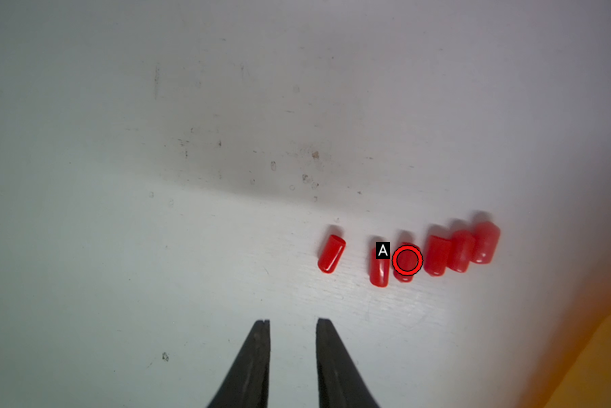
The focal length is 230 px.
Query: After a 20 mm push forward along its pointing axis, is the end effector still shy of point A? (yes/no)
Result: yes
